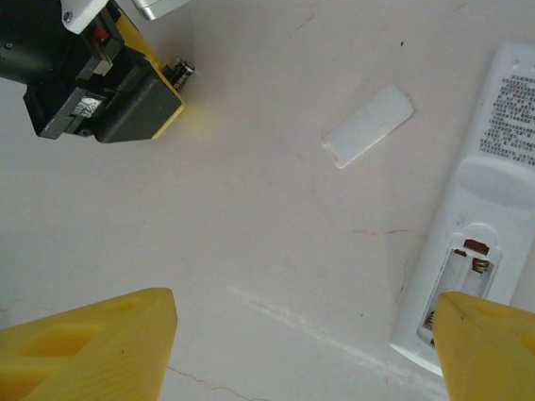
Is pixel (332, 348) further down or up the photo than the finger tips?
Pixel (332, 348) is further down in the photo.
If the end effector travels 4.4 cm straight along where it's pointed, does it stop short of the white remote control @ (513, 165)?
yes
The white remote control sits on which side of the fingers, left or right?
To reach the white remote control, the hand has to go right.
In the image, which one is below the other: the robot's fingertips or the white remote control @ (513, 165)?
The robot's fingertips appear below the white remote control @ (513, 165) in the image.
